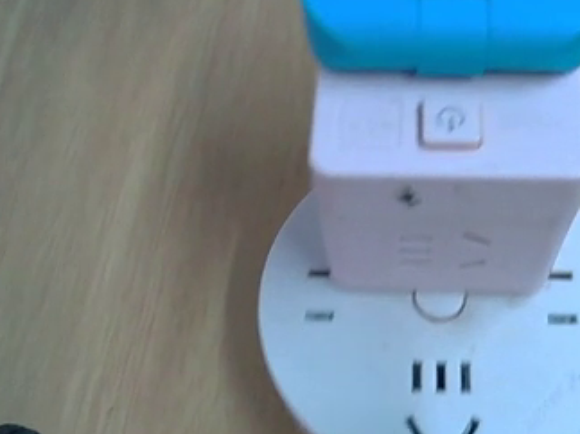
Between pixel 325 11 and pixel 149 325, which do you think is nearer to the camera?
pixel 325 11

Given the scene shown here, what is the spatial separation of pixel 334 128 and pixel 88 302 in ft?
0.407

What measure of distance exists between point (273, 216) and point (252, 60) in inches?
2.73

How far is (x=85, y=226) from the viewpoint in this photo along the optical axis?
0.250 metres

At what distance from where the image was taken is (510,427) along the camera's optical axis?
170mm

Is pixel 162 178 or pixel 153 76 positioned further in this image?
pixel 153 76

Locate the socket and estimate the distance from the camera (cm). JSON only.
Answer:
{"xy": [442, 390], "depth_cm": 17.7}

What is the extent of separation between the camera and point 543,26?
137mm

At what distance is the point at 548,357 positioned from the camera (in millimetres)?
177

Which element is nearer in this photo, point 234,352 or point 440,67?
point 440,67

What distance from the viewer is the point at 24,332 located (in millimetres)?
234

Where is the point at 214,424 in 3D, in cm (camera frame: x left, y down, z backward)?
(2.2, 6.1, -21.2)

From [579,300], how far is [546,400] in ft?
0.096

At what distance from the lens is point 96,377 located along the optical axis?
0.734ft

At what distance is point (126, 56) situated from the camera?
11.18 inches

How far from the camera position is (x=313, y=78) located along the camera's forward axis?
26.7cm

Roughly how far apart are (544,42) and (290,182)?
0.405 ft

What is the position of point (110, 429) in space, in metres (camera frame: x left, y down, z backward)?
(0.053, 0.063, -0.216)
